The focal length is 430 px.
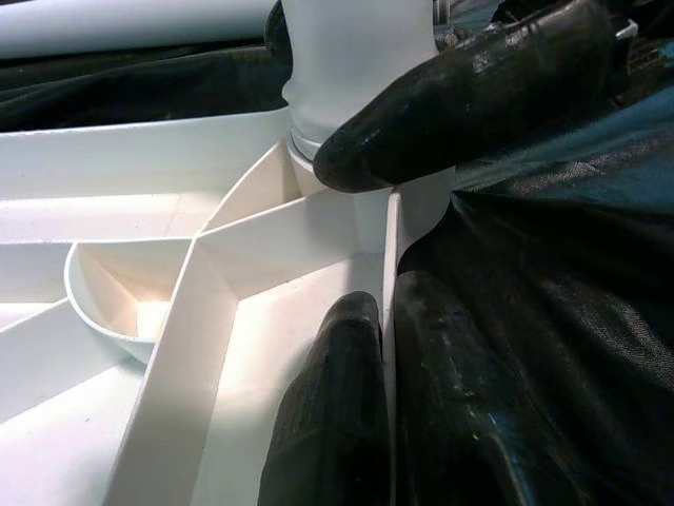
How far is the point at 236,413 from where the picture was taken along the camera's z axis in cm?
12.5

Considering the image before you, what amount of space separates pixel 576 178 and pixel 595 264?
1.30 inches

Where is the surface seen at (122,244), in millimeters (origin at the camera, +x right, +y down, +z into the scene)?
(-72, -2, 140)

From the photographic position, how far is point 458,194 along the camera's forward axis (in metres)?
0.143

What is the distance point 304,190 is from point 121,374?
0.090m

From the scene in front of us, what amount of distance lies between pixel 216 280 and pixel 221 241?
0.015 meters

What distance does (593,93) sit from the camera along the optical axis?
90 millimetres

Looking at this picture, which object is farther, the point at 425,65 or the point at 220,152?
the point at 220,152

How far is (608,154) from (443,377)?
12.0 cm

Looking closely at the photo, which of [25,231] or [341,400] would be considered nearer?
[341,400]

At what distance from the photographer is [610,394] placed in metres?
0.098

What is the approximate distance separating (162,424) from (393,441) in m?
0.064

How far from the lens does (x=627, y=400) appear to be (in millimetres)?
96

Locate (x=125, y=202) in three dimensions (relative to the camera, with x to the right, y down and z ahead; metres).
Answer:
(-0.107, -0.024, 0.210)

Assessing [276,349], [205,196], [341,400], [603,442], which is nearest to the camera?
[341,400]

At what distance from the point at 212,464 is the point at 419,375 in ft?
0.259

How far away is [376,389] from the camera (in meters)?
0.066

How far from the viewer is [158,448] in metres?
0.100

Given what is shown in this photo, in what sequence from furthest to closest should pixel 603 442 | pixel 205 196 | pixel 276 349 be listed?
pixel 205 196 → pixel 276 349 → pixel 603 442

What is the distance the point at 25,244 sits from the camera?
5.89 inches

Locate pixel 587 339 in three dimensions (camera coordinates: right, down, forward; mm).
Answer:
(61, 22, 104)

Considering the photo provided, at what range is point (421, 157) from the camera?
0.100 meters
